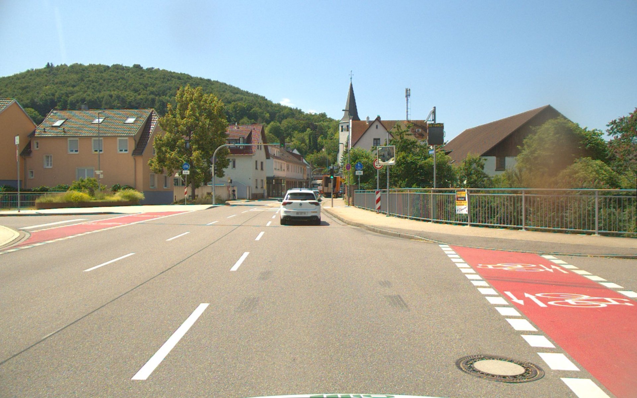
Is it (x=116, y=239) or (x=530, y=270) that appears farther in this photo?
(x=116, y=239)

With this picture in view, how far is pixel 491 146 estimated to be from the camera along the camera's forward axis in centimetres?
5614

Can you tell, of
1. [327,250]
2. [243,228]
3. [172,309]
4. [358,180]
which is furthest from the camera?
[358,180]

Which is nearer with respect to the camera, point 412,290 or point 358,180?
point 412,290

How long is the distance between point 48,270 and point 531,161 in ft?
131

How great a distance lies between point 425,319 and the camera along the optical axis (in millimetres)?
6676

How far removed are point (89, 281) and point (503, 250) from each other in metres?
9.58

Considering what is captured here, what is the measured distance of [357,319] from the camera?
21.5 feet

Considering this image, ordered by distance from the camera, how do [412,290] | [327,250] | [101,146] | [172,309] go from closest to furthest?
[172,309], [412,290], [327,250], [101,146]

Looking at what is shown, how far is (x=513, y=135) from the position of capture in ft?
186

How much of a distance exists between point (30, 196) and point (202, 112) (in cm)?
1770

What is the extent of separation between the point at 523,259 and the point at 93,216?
75.9 feet

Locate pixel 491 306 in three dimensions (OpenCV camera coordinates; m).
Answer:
(2.28, 1.45, 7.31)

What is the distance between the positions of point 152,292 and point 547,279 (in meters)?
6.71

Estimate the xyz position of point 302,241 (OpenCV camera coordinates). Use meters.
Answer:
(-0.62, 1.28, 15.86)

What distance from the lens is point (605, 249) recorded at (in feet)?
42.6

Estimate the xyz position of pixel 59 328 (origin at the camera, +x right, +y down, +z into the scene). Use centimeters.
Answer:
(-290, 139, 587)

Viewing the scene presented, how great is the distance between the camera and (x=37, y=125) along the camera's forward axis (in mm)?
58100

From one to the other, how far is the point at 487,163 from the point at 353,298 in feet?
169

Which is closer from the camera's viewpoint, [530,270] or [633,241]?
[530,270]

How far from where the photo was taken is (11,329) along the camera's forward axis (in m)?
5.92

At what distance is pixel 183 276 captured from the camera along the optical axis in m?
9.52

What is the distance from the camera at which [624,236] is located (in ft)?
50.0
